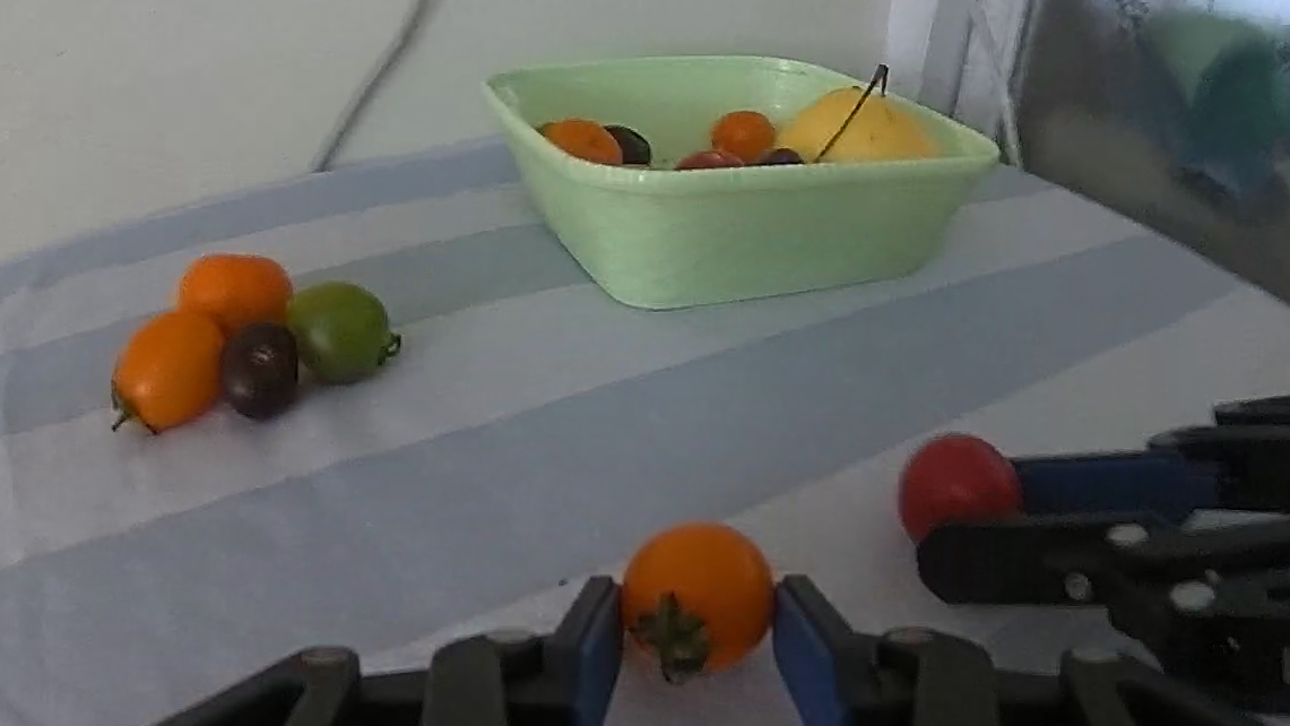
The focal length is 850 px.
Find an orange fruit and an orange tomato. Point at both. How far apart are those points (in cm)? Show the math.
Orange fruit: at (240, 291), depth ≈ 21.8 cm
Orange tomato: at (699, 581), depth ≈ 14.2 cm
Gap across the image ≈ 15.0 cm
Depth gap = 21.8 - 14.2 = 7.6 cm
Total distance = √(gap across the image² + depth gap²) = √(15.0² + 7.6²) = 16.8 cm
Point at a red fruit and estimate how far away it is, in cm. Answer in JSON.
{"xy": [957, 480], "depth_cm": 17.5}
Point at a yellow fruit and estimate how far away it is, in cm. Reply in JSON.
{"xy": [881, 132], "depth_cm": 27.9}
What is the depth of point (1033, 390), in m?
0.261
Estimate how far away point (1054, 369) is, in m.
0.273
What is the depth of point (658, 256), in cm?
25.8
